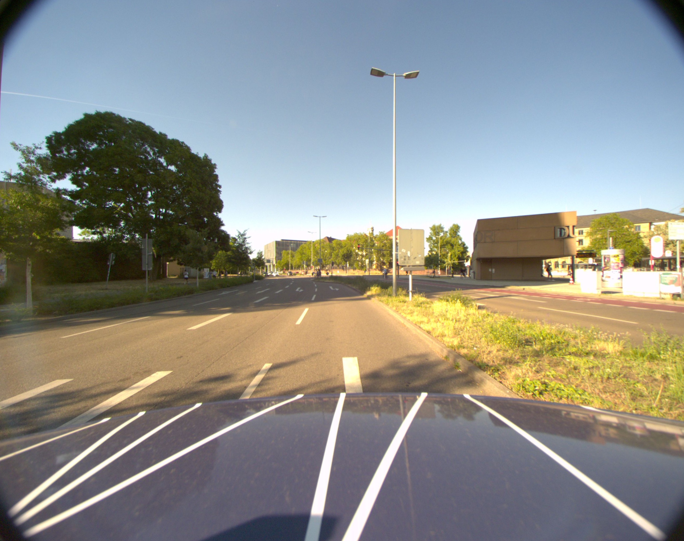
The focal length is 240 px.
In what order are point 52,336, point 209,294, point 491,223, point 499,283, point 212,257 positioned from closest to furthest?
point 52,336 < point 209,294 < point 212,257 < point 499,283 < point 491,223

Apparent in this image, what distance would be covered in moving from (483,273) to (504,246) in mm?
5166

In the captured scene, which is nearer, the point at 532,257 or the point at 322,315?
the point at 322,315

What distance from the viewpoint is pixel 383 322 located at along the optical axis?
7533 mm

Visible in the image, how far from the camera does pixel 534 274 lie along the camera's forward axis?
98.7ft

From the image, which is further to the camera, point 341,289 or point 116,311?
point 341,289

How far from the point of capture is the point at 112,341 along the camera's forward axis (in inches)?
250

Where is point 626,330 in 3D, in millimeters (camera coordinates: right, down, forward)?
(7673, 1537, 6508)

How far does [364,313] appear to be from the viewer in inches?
361

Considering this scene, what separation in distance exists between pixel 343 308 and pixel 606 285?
2050 centimetres

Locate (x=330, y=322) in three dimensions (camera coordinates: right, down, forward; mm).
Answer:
(-418, 1590, 7777)

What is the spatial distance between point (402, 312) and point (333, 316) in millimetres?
2509

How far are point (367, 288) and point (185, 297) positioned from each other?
499 inches

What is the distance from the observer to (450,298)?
9.54m

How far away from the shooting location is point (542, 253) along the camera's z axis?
87.2 feet

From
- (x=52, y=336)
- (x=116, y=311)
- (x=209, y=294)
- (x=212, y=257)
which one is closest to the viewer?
(x=52, y=336)

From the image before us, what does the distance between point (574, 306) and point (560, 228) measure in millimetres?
21474

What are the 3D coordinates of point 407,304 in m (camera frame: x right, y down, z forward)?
(2.79, 1.38, 10.48)

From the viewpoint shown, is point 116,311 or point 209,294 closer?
point 116,311

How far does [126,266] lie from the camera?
112ft

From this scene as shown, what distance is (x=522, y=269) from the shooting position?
30274 mm

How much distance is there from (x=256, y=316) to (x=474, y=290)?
54.2 feet

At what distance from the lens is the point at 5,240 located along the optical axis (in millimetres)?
8490
